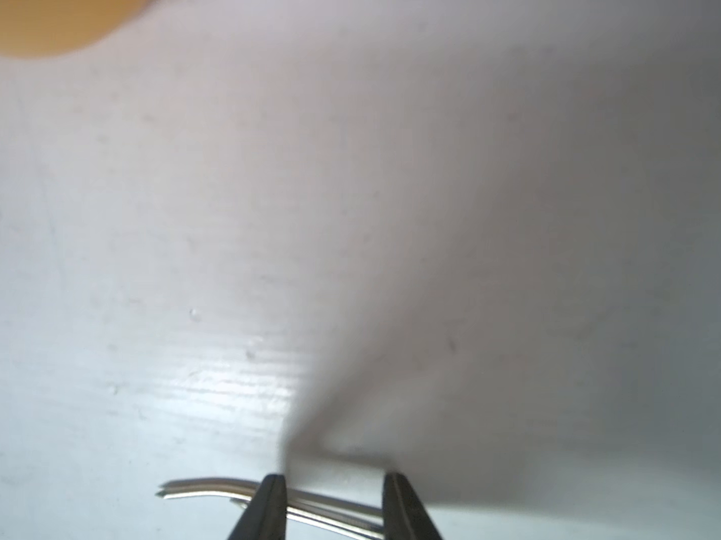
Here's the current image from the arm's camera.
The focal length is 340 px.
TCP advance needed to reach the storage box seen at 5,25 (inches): 1.1
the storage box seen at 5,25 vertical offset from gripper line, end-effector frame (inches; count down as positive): -4.1
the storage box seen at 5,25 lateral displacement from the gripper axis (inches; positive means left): 2.9
